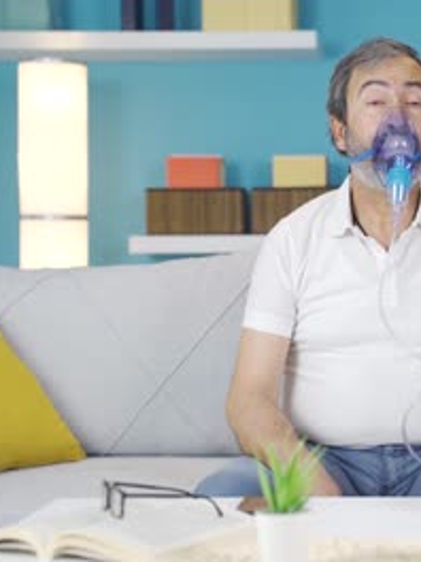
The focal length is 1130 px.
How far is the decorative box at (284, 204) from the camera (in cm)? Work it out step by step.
Opposite edges: (251, 190), (329, 190)
Real span ≈ 23.1 cm
Span in pixels = 329 - 251 = 78 px
Depth = focal length × real span / span in pixels = 1130 × 23.1 / 78 = 334.7 cm
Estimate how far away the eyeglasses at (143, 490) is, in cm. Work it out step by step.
Opposite edges: (103, 499), (222, 509)
Real span ≈ 12.7 cm
Span in pixels = √((222 - 103)² + (509 - 499)²) = 119 px
Depth = focal length × real span / span in pixels = 1130 × 12.7 / 119 = 120.6 cm
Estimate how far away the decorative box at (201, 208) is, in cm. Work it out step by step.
Opposite edges: (145, 211), (246, 211)
Real span ≈ 30.3 cm
Span in pixels = 246 - 145 = 101 px
Depth = focal length × real span / span in pixels = 1130 × 30.3 / 101 = 339.0 cm
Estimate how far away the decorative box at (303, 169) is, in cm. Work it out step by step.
Opposite edges: (271, 170), (328, 170)
Real span ≈ 17.0 cm
Span in pixels = 328 - 271 = 57 px
Depth = focal length × real span / span in pixels = 1130 × 17.0 / 57 = 337.0 cm
